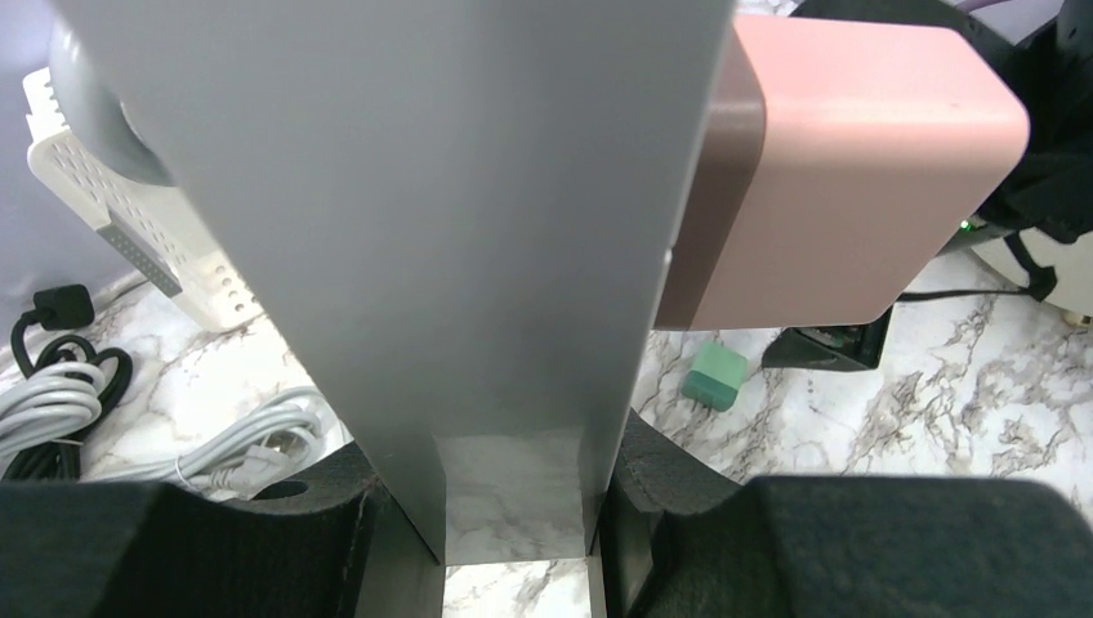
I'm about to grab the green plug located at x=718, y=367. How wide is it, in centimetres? Close to 4.1 centimetres.
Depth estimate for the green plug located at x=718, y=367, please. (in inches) 17.9 inches or so.
